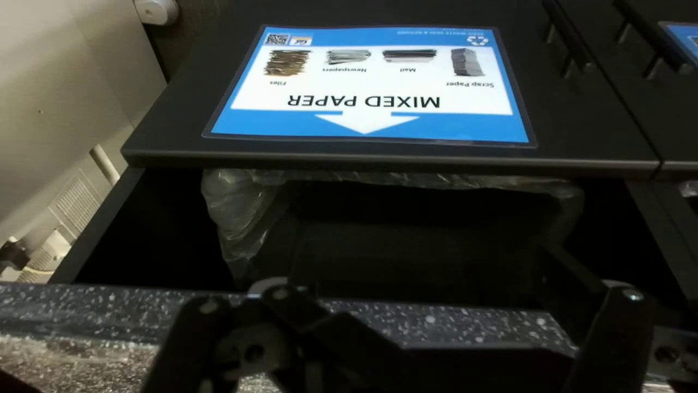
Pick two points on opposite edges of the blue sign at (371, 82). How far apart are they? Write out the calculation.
Real size ~ 27.9 cm
Edges: (237, 79), (512, 87)
Size in pixels = sqrt((512 - 237)**2 + (87 - 79)**2) = 275 px
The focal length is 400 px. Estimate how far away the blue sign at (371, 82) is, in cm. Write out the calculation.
Distance = focal length * real size / size in pixels = 400 * 27.9 / 275 = 40.6 cm
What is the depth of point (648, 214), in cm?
30.6
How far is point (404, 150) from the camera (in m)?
0.337
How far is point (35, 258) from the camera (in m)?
0.660
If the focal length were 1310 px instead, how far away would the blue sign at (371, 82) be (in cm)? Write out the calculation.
Distance = focal length * real size / size in pixels = 1310 * 27.9 / 275 = 132.9 cm
